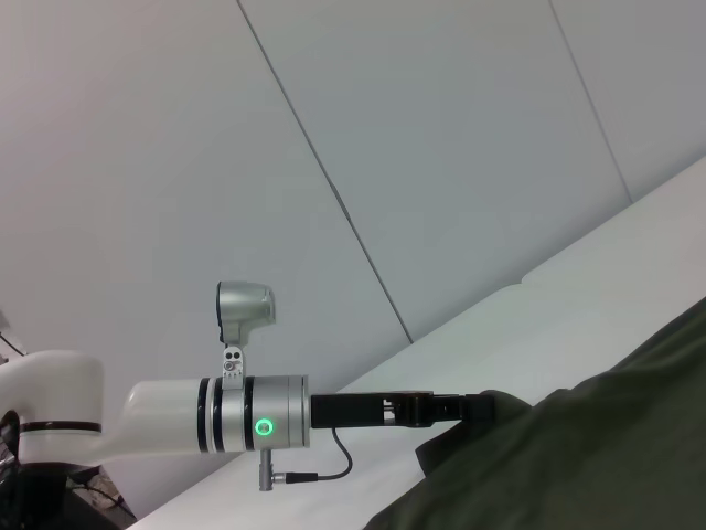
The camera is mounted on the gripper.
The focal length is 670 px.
what's the real distance the spot at pixel (259, 269) to the spot at pixel (209, 449)
Reply in plain English. -> Around 35.1cm, point to point.
distance from camera to the spot at pixel (384, 357)? Reply in plain English. -> Depth: 87.2cm.
Measure the straight-line distance from the spot at pixel (384, 357) to the spot at pixel (371, 176). Reply in plain English. -> Just about 23.5cm.
